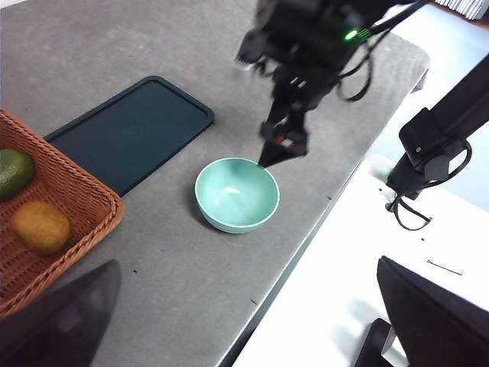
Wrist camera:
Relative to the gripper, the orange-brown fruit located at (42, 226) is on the left.
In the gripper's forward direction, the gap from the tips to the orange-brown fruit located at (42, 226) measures 26 cm.
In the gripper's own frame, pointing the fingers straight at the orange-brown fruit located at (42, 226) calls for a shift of 24 cm to the left and 12 cm down.
